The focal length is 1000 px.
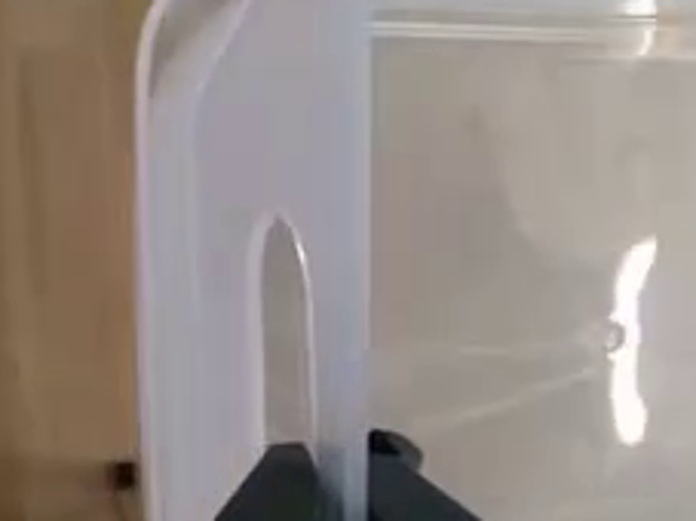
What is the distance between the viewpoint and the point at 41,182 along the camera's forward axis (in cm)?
36.0

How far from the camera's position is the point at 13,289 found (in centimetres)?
36.0

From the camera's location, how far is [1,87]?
0.352 meters

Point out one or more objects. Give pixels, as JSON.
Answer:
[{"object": "clear basket", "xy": [676, 314]}]

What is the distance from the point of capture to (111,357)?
375mm

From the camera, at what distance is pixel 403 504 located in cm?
8.8

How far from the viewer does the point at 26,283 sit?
0.361 metres
